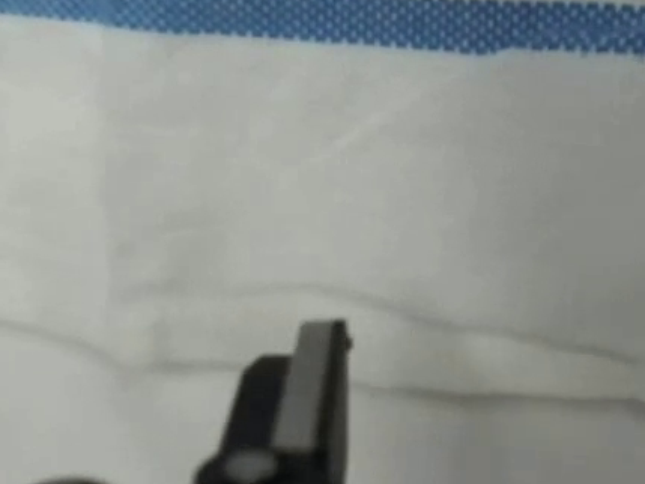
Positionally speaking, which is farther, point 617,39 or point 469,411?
point 469,411

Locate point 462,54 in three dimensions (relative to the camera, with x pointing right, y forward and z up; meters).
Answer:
(0.025, 0.193, 0.033)

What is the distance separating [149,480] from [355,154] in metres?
0.091

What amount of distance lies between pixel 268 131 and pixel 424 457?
7.1 centimetres

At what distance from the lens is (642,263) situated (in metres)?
0.188

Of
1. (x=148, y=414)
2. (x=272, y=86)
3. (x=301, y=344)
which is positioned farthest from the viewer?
(x=148, y=414)

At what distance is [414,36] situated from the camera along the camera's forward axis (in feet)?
0.640

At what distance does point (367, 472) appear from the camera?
22.4cm

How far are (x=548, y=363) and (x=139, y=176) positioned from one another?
87 millimetres

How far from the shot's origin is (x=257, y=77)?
0.680 ft

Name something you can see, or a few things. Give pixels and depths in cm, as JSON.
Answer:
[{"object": "towel", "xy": [420, 196], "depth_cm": 20.1}]

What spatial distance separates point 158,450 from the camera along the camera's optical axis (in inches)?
9.55

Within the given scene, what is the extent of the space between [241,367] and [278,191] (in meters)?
0.041

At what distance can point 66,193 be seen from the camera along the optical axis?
23.0 cm

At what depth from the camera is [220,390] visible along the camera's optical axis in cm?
23.3

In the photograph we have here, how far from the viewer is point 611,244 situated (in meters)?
0.189

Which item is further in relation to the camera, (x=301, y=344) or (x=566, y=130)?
(x=566, y=130)

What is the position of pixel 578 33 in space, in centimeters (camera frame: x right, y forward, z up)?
(4.3, 18.3, 3.5)
